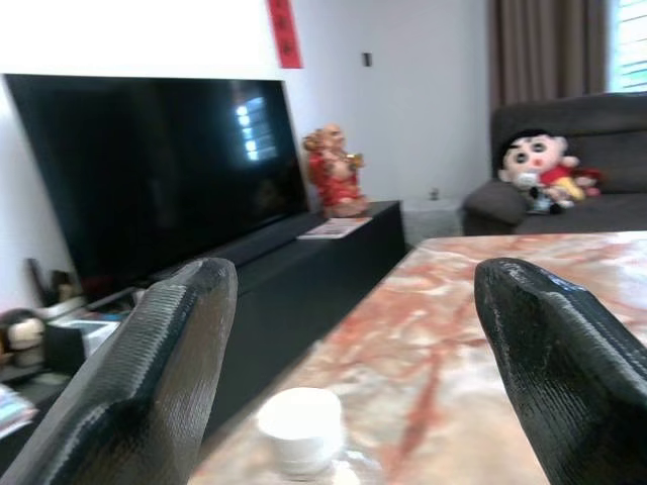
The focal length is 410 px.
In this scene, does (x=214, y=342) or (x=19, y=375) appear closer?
(x=214, y=342)

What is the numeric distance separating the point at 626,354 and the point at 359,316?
1.572ft

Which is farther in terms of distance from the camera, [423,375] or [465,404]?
[423,375]

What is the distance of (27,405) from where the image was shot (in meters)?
0.756

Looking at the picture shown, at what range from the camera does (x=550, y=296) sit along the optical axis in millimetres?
72

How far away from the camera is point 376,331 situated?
1.585 ft

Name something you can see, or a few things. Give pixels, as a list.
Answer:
- white cap (297, 424)

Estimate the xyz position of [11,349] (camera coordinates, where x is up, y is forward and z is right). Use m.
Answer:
(-0.256, 0.958, -0.745)

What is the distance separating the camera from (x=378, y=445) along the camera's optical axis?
0.311 m

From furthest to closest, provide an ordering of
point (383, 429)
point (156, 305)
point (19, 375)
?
point (19, 375), point (383, 429), point (156, 305)

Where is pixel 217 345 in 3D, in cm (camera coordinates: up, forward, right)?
(-2.2, 8.5, -2.3)

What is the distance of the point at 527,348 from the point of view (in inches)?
3.06

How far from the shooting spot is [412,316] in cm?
50.0

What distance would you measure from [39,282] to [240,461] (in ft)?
3.291

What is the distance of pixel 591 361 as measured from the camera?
61mm

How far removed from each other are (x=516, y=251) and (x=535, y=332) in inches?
24.55

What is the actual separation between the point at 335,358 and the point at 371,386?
0.070 m

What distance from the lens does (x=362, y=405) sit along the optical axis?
36.0 cm
